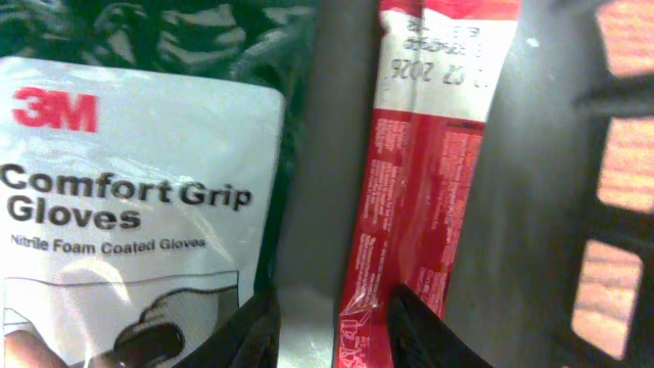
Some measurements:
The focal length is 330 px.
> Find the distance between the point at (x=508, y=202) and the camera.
9.8 cm.
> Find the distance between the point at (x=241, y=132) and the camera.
7.9 cm.
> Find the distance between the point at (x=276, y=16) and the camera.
8.0 cm.
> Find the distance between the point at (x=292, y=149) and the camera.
8.5 cm.
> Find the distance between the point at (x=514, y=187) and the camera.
9.7 cm.
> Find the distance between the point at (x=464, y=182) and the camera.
8.5 cm.
